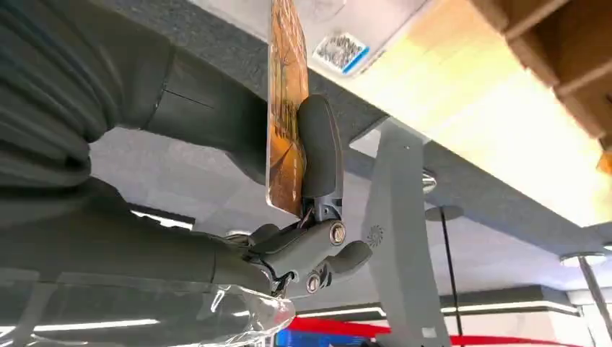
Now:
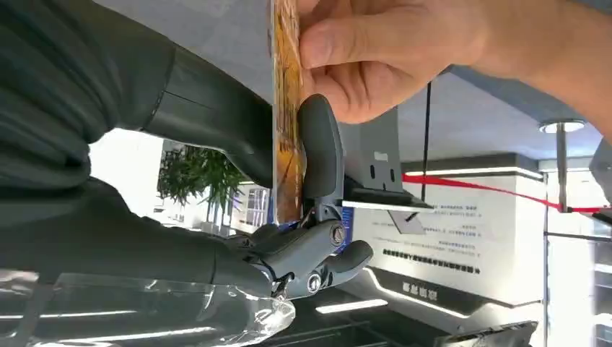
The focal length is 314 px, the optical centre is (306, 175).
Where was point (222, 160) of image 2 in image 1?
hidden
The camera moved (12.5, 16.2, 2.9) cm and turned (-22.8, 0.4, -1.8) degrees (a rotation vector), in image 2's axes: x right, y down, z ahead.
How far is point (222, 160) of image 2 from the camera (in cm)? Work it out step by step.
Same point in image 1: hidden, so can't triangulate
Depth ≈ 285.2 cm
